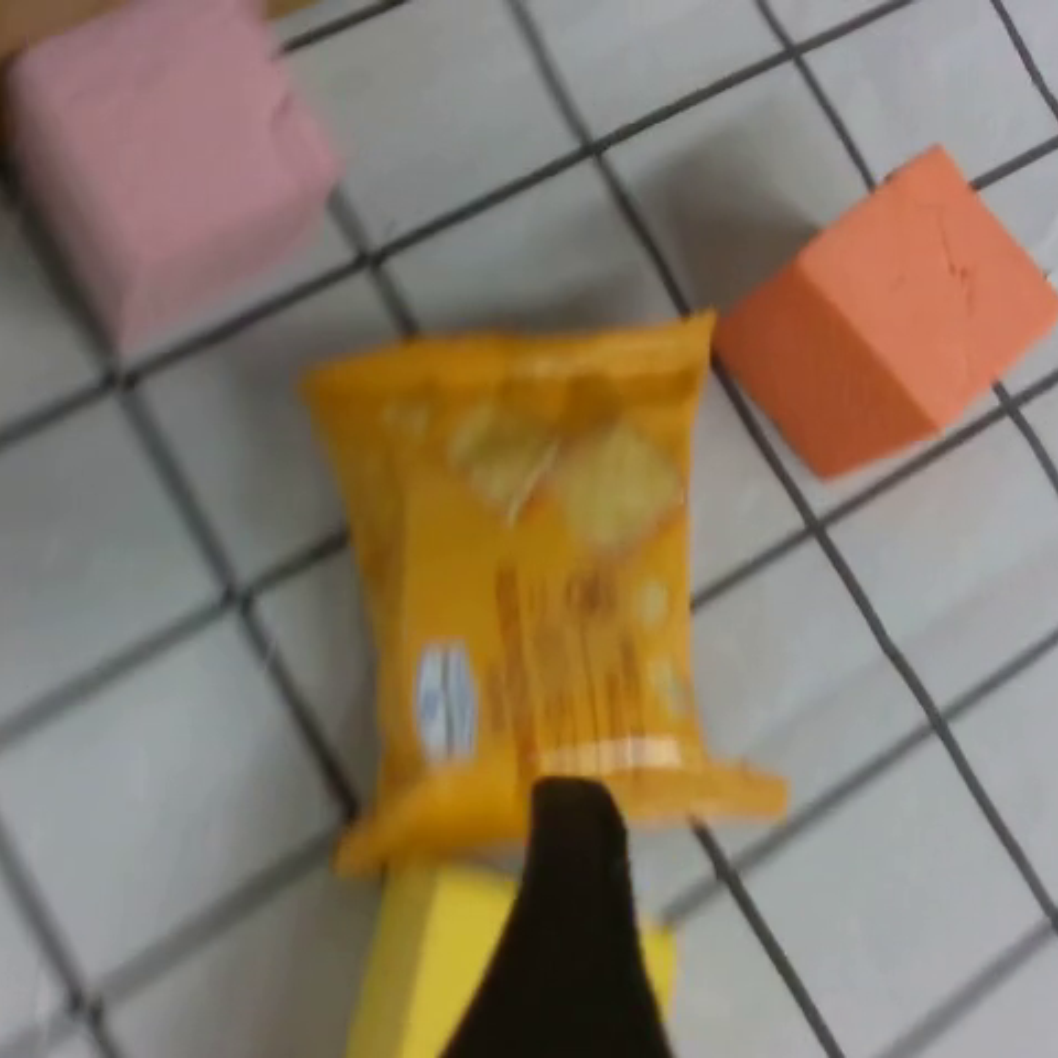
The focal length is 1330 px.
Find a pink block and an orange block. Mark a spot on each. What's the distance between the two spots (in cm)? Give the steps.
Pink block: pixel (175, 159), depth ≈ 20.4 cm
Orange block: pixel (913, 303), depth ≈ 23.3 cm
Difference across the image ≈ 12.4 cm
Depth difference = 23.3 − 20.4 = 2.9 cm
Distance = √(difference across the image² + depth difference²) = √(12.4² + 2.9²) = 12.7 cm
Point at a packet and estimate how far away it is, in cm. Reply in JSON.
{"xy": [512, 468], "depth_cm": 21.4}
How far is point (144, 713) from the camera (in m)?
0.22
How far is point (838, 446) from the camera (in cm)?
24.8
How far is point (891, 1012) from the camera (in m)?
0.24
